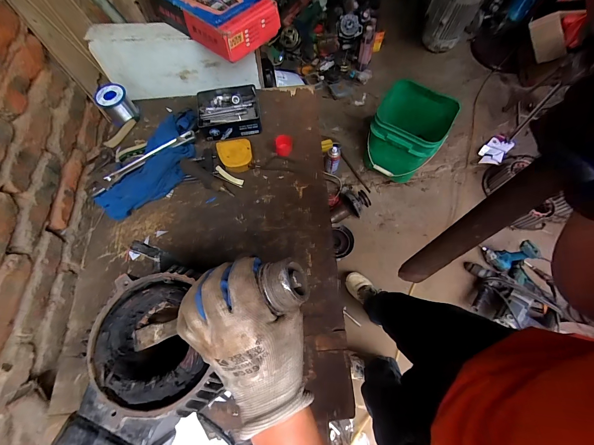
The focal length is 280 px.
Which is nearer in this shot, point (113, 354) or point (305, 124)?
point (113, 354)

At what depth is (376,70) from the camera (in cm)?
126.0

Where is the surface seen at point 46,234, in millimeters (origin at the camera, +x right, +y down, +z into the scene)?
(-543, 26, 605)

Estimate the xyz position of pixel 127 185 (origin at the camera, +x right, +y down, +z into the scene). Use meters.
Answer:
(-0.319, -0.071, 0.523)

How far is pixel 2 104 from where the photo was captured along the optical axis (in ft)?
1.672

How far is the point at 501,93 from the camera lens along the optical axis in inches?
48.93

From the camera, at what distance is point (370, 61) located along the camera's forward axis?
1.234 metres

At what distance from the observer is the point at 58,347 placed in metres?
0.610

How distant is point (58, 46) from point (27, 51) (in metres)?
0.069

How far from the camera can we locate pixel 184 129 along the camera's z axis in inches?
22.91

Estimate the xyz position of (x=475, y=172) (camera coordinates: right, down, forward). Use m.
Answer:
(0.779, -0.217, 1.212)

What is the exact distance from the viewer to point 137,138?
589mm

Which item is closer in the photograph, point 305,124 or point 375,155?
point 305,124

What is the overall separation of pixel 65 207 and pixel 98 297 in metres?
0.312

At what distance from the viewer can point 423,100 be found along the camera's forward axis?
1055mm

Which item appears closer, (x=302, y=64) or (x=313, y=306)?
(x=313, y=306)

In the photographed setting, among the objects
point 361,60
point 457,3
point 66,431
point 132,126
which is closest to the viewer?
point 66,431

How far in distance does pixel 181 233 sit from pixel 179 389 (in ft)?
1.038

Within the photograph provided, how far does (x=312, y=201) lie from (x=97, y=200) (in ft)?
1.370

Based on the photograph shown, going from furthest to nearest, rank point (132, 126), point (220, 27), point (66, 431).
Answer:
point (132, 126)
point (220, 27)
point (66, 431)

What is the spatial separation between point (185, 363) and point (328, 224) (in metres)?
0.340

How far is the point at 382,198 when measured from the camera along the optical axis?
1.312m

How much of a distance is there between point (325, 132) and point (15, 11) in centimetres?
106.0
